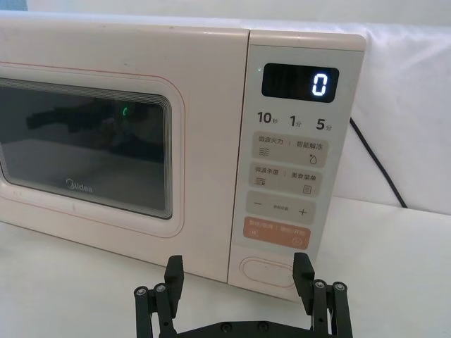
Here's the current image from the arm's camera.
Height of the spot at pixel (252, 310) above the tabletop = 0 mm
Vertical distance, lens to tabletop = 236 mm
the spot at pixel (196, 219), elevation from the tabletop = 84 mm
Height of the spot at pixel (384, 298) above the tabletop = 0 mm
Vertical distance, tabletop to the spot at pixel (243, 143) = 167 mm
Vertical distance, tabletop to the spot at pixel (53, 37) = 238 mm
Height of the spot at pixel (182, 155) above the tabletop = 147 mm
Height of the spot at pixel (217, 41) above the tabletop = 243 mm
